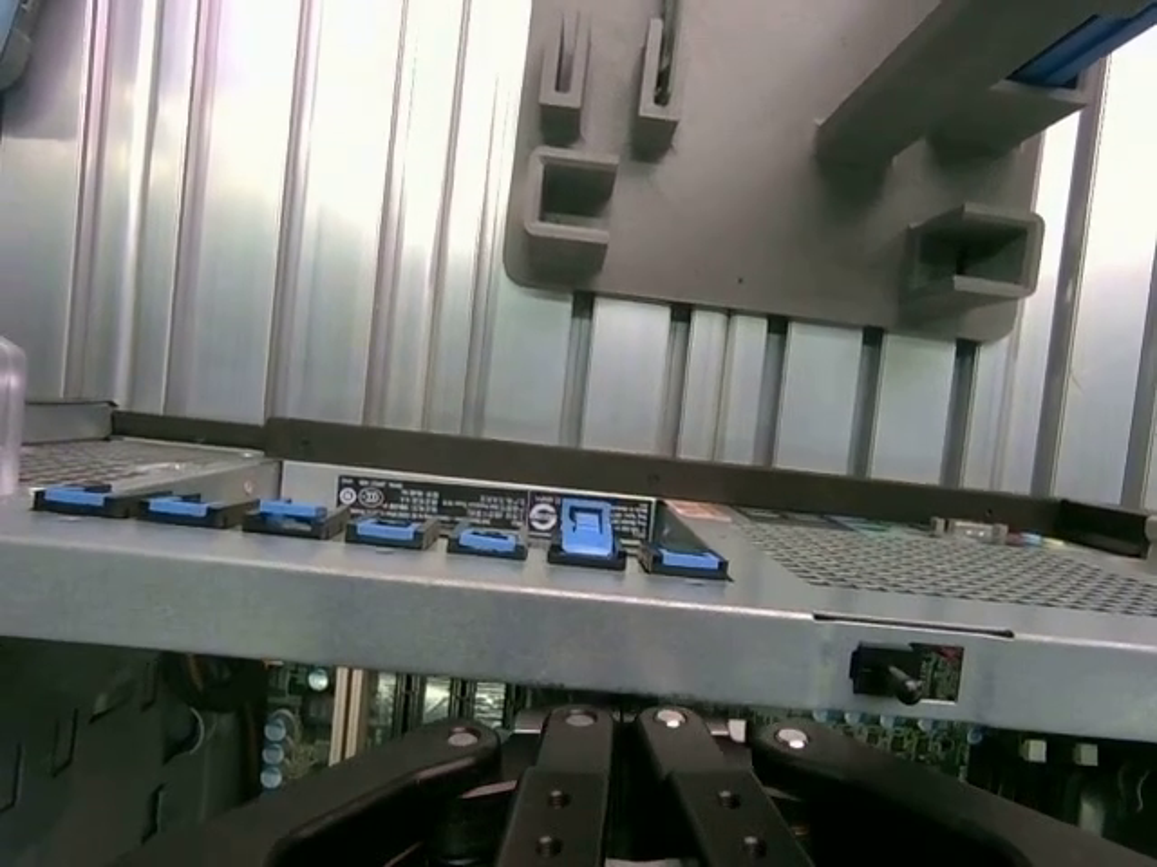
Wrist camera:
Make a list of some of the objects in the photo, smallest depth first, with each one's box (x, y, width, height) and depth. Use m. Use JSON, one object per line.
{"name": "blue and black clip", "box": [33, 484, 110, 34], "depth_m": 0.139}
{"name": "blue and black clip", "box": [137, 495, 120, 34], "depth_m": 0.140}
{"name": "blue and black clip", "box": [345, 518, 96, 33], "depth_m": 0.141}
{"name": "blue and black clip", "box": [242, 499, 107, 41], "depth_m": 0.141}
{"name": "blue and black clip", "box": [638, 544, 92, 36], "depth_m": 0.142}
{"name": "blue and black clip", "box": [447, 524, 81, 36], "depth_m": 0.143}
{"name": "blue and black clip", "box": [548, 499, 79, 72], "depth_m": 0.152}
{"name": "blue and black clip", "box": [1009, 2, 148, 87], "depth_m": 0.238}
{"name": "green circuit board", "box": [260, 663, 76, 128], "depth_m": 0.270}
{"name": "green circuit board", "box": [748, 708, 235, 70], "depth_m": 0.278}
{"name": "gray plastic tool holder", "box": [504, 0, 640, 341], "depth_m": 0.284}

